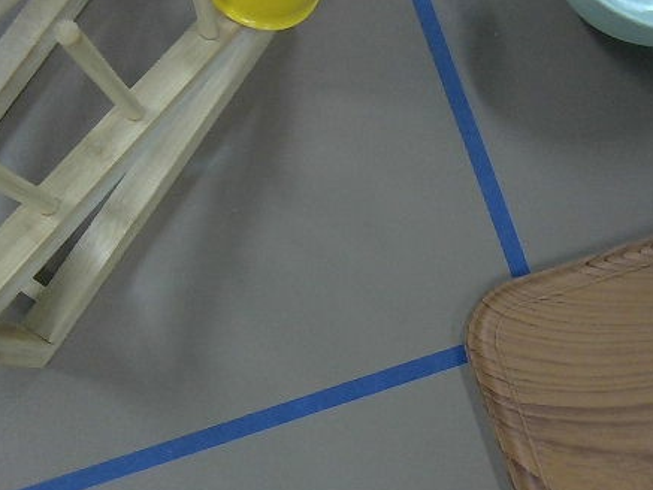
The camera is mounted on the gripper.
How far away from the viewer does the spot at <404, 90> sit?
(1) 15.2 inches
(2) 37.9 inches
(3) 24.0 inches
(1)
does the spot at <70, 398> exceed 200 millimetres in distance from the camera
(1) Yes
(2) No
(1)
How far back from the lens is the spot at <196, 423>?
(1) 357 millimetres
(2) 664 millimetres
(1)
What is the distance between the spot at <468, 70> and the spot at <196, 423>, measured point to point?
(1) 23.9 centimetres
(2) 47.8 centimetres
(1)
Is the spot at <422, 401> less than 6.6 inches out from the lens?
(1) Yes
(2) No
(2)
